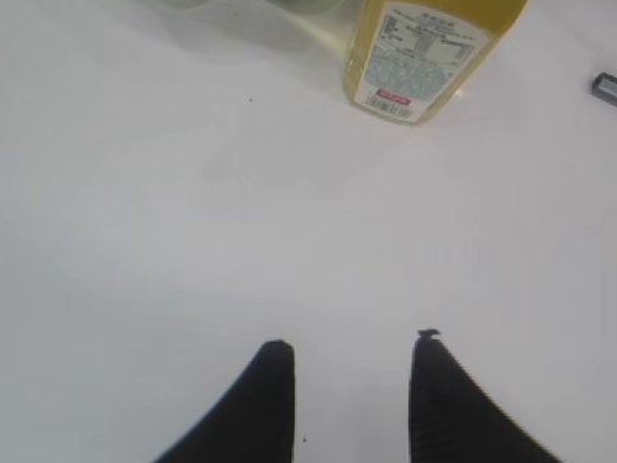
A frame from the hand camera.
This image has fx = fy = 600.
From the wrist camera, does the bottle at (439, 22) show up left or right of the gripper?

right

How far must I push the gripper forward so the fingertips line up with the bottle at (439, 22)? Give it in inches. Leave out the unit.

6

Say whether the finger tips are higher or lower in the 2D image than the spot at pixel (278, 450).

higher

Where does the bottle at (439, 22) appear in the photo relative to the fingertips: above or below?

above

